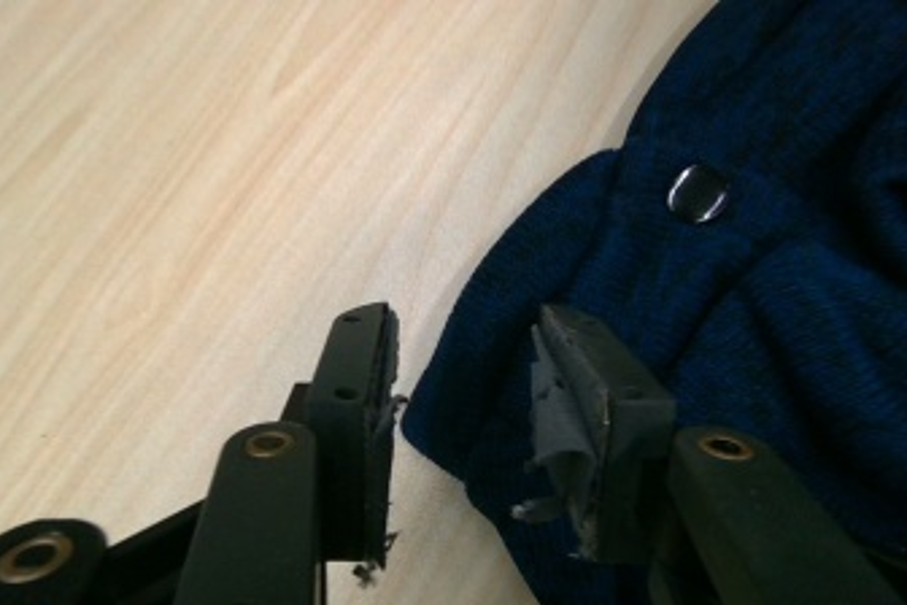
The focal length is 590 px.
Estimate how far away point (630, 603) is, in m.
0.105
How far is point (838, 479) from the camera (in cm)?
10.3
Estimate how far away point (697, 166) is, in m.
0.137
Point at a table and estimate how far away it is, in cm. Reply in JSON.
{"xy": [117, 203], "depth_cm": 18.3}
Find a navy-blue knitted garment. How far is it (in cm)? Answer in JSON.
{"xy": [792, 309], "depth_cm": 12.4}
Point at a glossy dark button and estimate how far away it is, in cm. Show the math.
Pixel: (697, 190)
Opposite edges: (673, 182), (724, 207)
Size in the image = √((724 - 673)² + (207 - 182)²) = 57 px
Real size ≈ 1.4 cm
Depth = focal length × real size / size in the image = 590 × 1.4 / 57 = 14.5 cm
